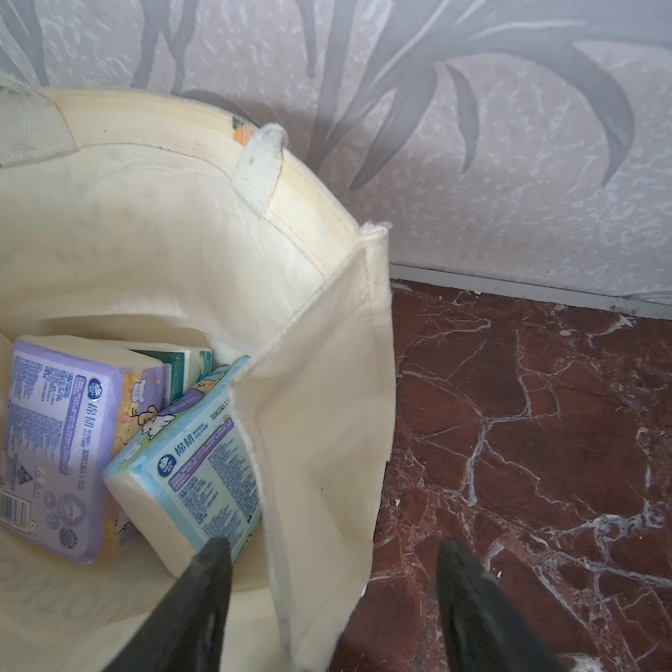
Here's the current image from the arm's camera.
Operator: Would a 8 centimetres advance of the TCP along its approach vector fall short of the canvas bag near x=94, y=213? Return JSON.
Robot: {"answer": true}
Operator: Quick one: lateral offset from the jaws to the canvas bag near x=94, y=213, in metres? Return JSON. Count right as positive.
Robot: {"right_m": -0.162}
